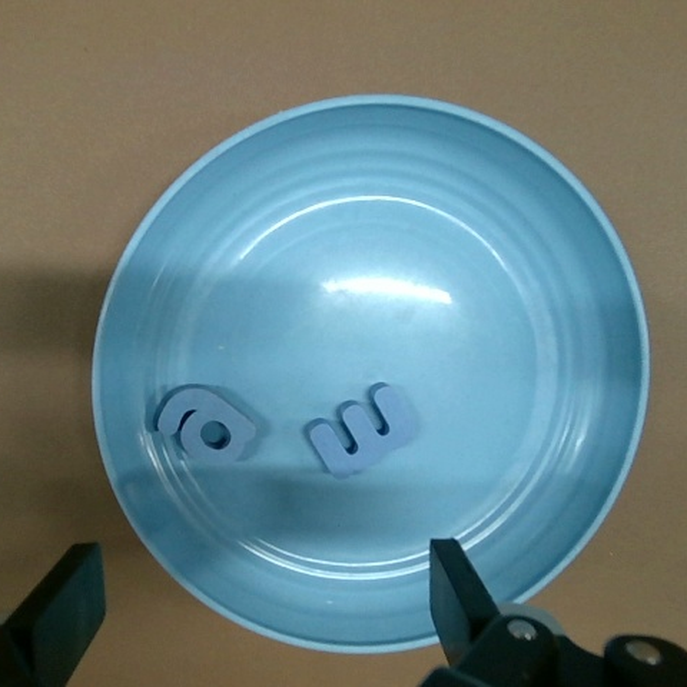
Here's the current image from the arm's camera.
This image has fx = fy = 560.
fingers to the blue plate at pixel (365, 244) forward along the tool axis - 2.1 in
end effector centering move for the blue plate - 1.4 in to the right / 3.6 in up
